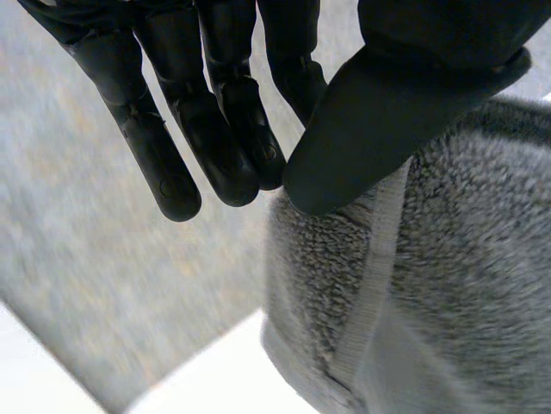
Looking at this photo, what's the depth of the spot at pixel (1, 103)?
51 centimetres.
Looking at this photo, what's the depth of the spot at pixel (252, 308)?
63 centimetres.
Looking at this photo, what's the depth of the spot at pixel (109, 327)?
58 centimetres.
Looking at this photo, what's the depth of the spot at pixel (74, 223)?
55 centimetres.
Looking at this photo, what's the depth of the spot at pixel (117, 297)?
58 centimetres.
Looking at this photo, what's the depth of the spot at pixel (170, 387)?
58 centimetres.
